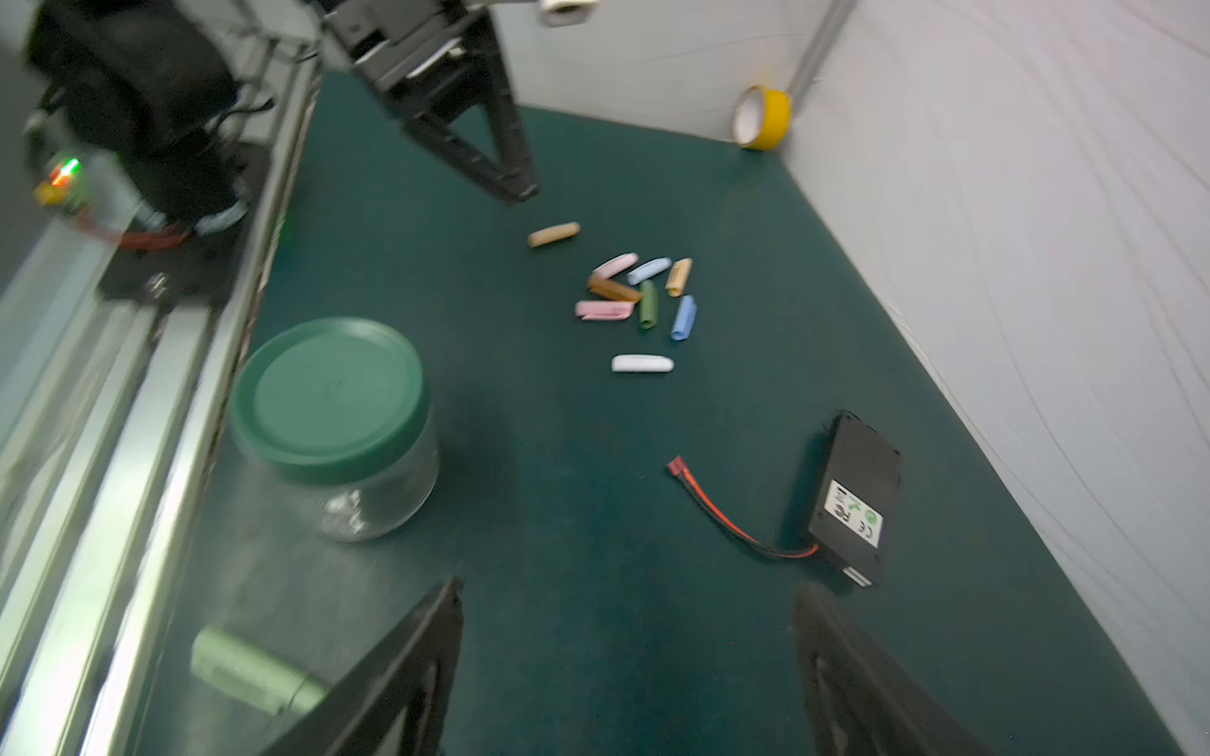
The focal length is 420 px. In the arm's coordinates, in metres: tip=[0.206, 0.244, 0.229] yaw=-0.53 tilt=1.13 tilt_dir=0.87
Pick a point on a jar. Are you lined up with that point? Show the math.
Jar: pixel (329, 395)
Going straight down, the gripper lands at: (500, 663)
Gap right in the picture ≈ -0.110 m
Gap up in the picture ≈ 0.097 m
Picture right, in the arm's axes = (cos(yaw), sin(yaw)) = (cos(-0.53), sin(-0.53)) = (0.863, -0.506)
Picture up, in the arm's axes = (-sin(yaw), cos(yaw)) = (0.506, 0.863)
Move = gap right × picture right + gap up × picture up = -0.110 × (0.863, -0.506) + 0.097 × (0.506, 0.863) = (-0.046, 0.139) m
New position = tip + move = (0.206, 0.244) + (-0.046, 0.139) = (0.160, 0.383) m
Distance to move = √((-0.046)² + 0.139²) = 0.146 m
Lined up (within 0.02 m)? 0.146 ≥ 0.02, so no
